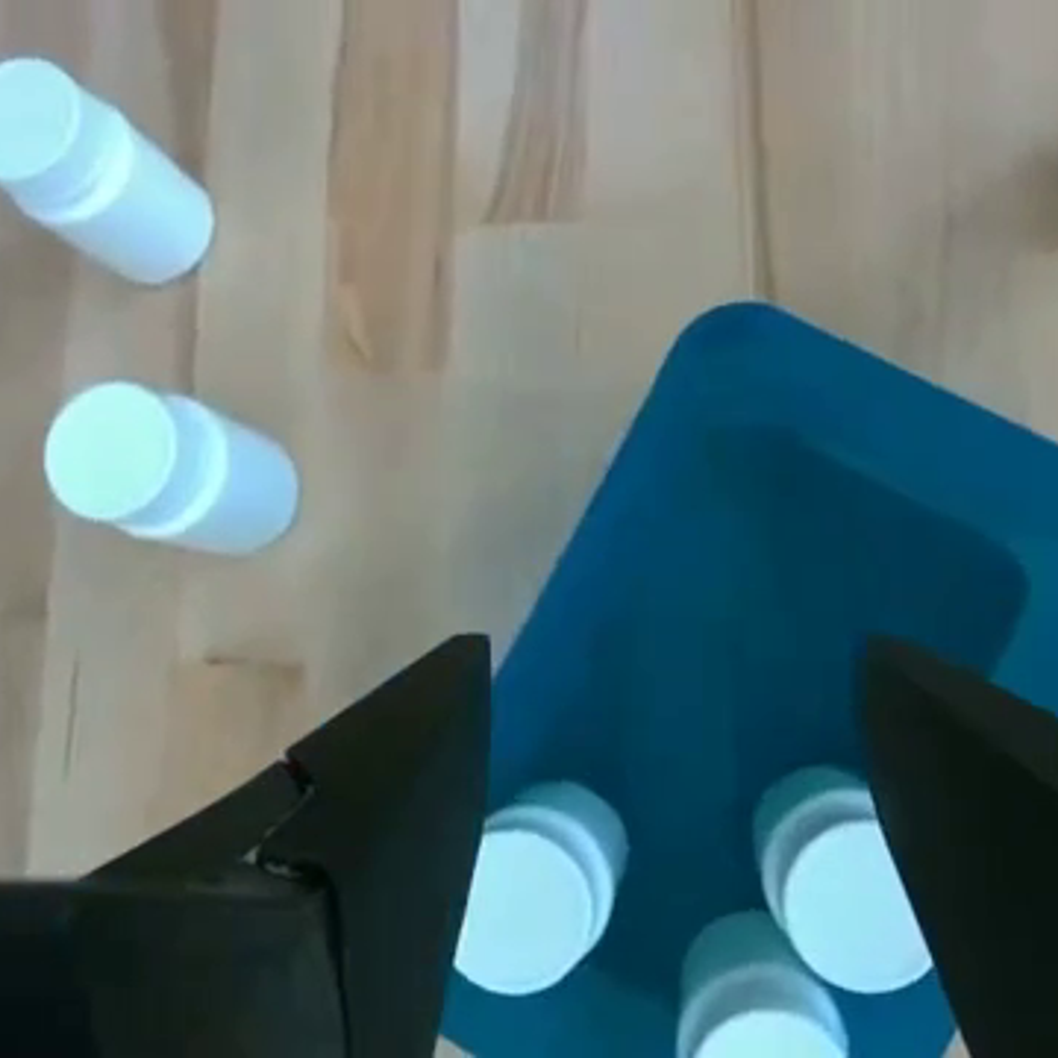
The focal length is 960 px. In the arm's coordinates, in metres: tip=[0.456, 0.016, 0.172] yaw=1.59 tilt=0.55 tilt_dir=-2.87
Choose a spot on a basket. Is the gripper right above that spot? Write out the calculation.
Basket: pixel (847, 615)
Going straight down, the gripper lands at: (732, 695)
Error right in the picture ≈ 0.034 m
Error up in the picture ≈ 0.023 m
Picture right, in the arm's axes = (cos(yaw), sin(yaw)) = (cos(1.59), sin(1.59)) = (-0.019, 1.000)
Picture up, in the arm's axes = (-sin(yaw), cos(yaw)) = (-1.000, -0.019)
Move = error right × picture right + error up × picture up = 0.034 × (-0.019, 1.000) + 0.023 × (-1.000, -0.019) = (-0.024, 0.034) m
Target = tip + move = (0.456, 0.016) + (-0.024, 0.034) = (0.432, 0.050) m
Distance to move = √((-0.024)² + 0.034²) = 0.042 m
Lined up (within 0.02 m)? 0.042 ≥ 0.02, so no
